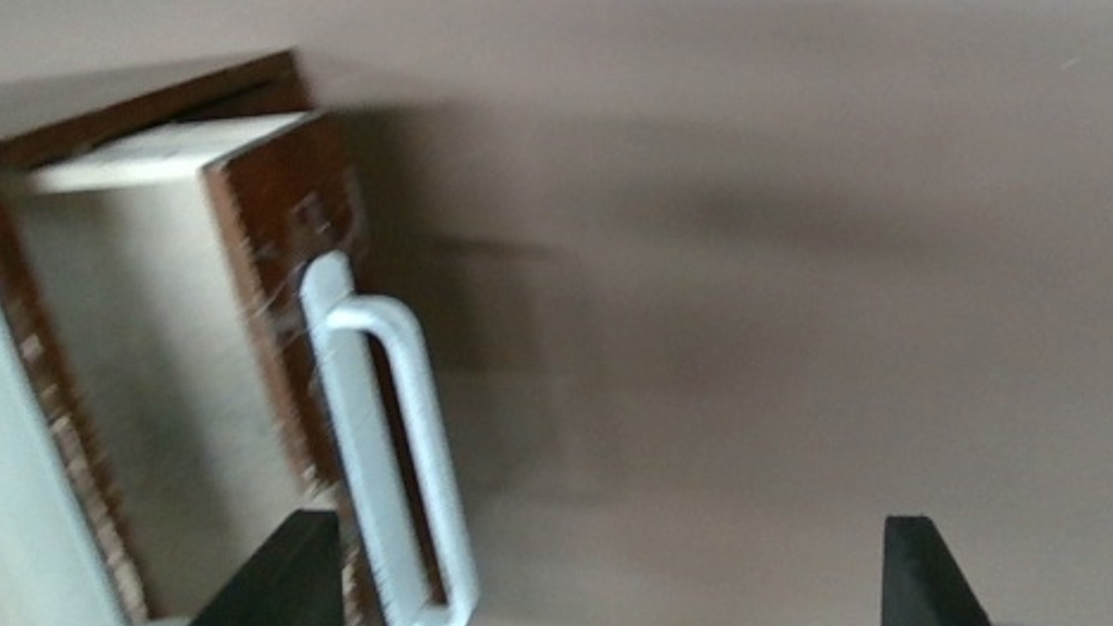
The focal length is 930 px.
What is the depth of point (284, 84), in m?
0.512
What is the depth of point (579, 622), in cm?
62.9
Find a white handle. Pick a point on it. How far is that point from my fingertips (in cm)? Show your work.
Where the fingertips would meet: at (604, 483), depth ≈ 16.3 cm
White handle: at (341, 315), depth ≈ 37.9 cm
Ahead = object depth - fingertip depth = 37.9 - 16.3 = 21.6 cm
Right of the fingertips ≈ -12.5 cm
Down from the fingertips ≈ 0.0 cm
Total distance = √(ahead² + right² + down²) = √(21.6² + (-12.5)² + 0.0²) = 25.0 cm
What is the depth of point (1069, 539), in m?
0.532
